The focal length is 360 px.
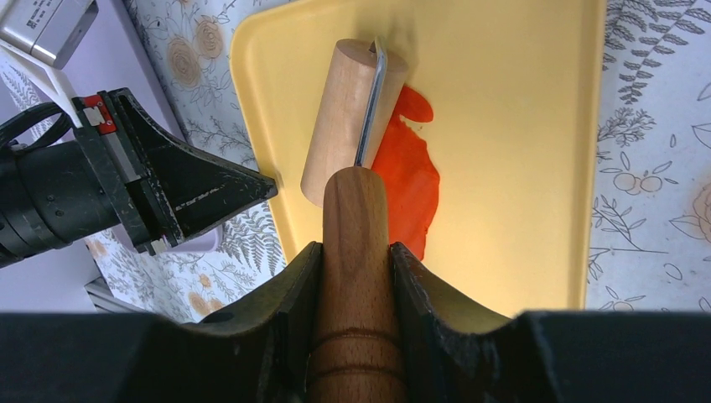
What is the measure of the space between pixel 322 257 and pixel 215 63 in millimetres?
218

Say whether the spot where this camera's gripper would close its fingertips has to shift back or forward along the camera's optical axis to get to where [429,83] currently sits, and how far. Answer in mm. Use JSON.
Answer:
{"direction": "forward", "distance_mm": 54}

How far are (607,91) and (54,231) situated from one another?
0.297 metres

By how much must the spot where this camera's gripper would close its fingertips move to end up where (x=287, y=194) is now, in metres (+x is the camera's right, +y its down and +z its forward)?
(-0.058, -0.028, 0.149)

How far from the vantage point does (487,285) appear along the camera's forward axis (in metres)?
0.239

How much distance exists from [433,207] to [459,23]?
10.7cm

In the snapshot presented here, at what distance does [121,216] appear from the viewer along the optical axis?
0.676 feet

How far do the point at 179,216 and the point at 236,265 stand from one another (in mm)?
156

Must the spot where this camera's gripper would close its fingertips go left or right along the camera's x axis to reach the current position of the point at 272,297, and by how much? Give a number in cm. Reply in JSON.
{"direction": "left", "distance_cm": 2.0}

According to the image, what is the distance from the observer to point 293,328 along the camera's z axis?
8.8 cm

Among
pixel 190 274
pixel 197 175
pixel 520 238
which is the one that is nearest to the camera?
pixel 520 238

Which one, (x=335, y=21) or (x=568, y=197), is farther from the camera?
(x=335, y=21)

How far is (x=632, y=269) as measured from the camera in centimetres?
19.3

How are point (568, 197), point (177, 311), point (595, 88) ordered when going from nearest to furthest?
point (595, 88) → point (568, 197) → point (177, 311)

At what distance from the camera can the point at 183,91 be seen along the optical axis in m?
0.310

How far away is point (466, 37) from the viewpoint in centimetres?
18.5

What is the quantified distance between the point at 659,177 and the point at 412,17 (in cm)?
14.5

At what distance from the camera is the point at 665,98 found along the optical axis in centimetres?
15.7

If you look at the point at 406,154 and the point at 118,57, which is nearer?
the point at 406,154

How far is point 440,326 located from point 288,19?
226mm

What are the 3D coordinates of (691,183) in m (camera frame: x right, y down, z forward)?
(0.153, -0.010, 0.165)

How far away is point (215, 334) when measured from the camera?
0.043 metres

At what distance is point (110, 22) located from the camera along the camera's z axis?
30.6 cm

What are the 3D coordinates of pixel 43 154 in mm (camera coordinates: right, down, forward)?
(-175, -29, 199)

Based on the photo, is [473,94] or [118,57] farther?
[118,57]

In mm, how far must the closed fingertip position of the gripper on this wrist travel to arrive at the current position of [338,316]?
45

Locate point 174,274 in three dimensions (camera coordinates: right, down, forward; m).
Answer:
(-0.237, 0.089, 0.464)
